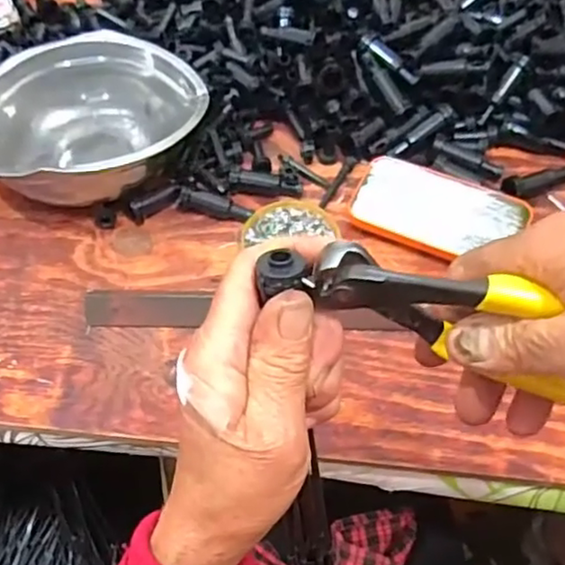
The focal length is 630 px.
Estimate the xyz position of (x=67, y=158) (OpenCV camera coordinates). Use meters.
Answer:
(-0.210, -0.113, 0.625)

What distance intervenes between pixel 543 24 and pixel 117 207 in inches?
17.04

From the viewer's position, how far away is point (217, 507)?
0.240 meters

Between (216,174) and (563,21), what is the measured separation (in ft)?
1.186

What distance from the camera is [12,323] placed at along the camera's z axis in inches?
20.62

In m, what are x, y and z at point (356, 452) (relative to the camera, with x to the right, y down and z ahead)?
(0.054, 0.130, 0.465)

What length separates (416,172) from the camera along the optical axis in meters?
0.593

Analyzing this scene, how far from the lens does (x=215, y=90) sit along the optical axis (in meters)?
0.634

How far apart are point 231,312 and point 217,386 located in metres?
0.030

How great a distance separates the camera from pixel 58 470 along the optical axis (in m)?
0.987

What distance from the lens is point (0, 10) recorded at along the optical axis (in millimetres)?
709

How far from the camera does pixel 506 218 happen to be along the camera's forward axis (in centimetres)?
56.9

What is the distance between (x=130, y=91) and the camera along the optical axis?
0.637 metres

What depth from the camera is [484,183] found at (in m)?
0.602

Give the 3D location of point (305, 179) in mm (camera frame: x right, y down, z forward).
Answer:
(18, -88, 609)

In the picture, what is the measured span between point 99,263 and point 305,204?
0.192 metres
